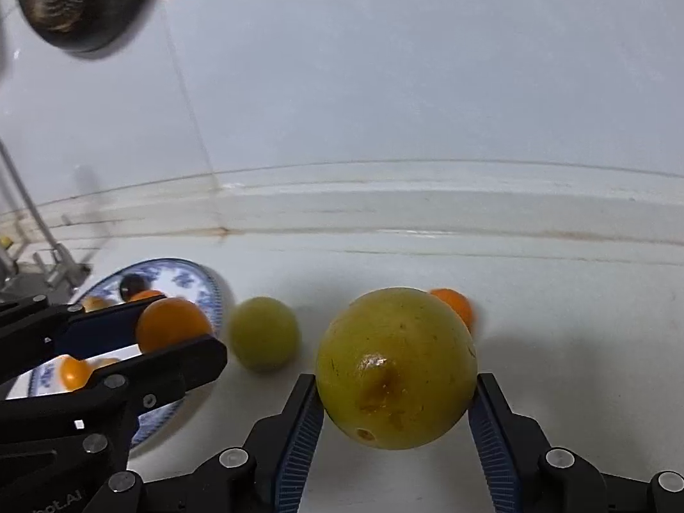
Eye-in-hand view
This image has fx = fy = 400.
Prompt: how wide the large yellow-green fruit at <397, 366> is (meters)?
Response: 0.044 m.

